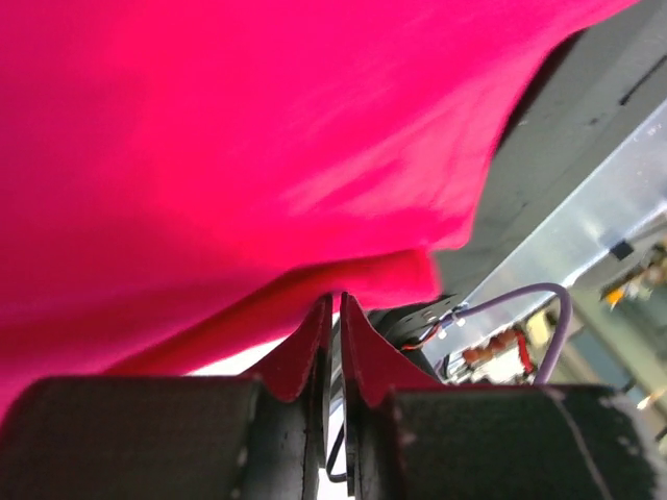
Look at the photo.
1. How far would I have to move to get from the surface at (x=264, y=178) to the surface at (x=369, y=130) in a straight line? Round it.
The distance from the surface at (x=264, y=178) to the surface at (x=369, y=130) is 0.03 m.
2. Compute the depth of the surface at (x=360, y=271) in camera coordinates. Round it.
The surface at (x=360, y=271) has a depth from the camera of 0.16 m.
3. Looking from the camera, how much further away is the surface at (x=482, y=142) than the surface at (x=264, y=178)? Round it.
The depth gap between the surface at (x=264, y=178) and the farther surface at (x=482, y=142) is 0.03 m.
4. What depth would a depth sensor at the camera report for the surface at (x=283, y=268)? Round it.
From the viewpoint of this photo, the surface at (x=283, y=268) is 0.14 m away.
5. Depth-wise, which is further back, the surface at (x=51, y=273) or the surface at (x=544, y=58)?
Seen from the camera, of the surface at (x=51, y=273) and the surface at (x=544, y=58) the further one is the surface at (x=544, y=58).
